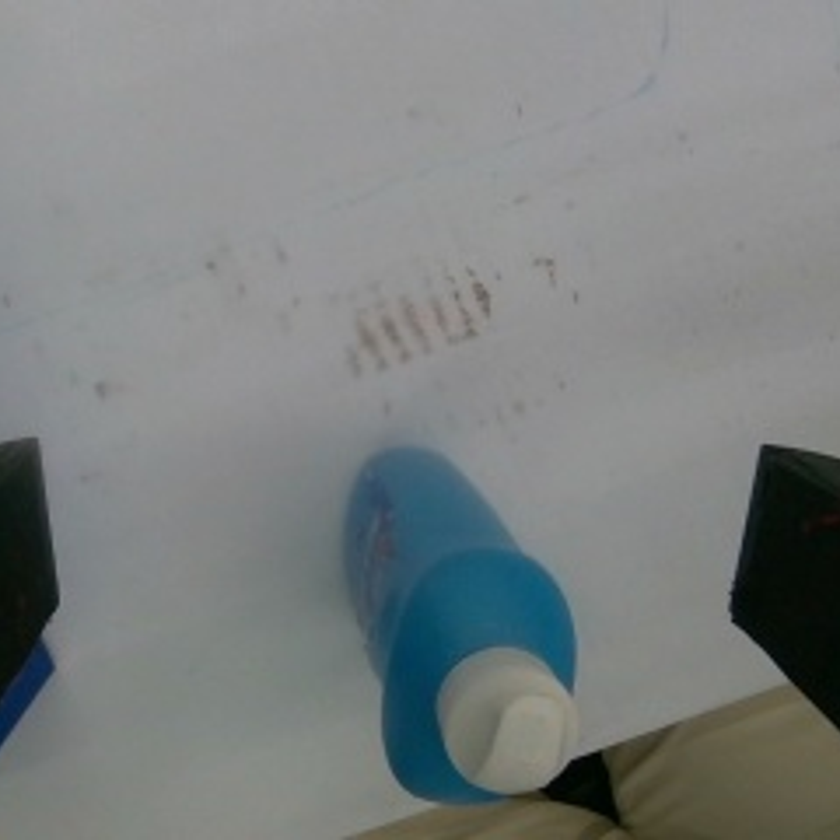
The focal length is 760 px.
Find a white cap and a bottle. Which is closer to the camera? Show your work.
White cap: pixel (509, 708), depth ≈ 16.9 cm
Bottle: pixel (460, 603), depth ≈ 19.9 cm
Compare the depths: 16.9 < 19.9
Closer: white cap
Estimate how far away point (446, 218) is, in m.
0.35
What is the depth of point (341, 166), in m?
0.34
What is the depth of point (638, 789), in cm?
54.2
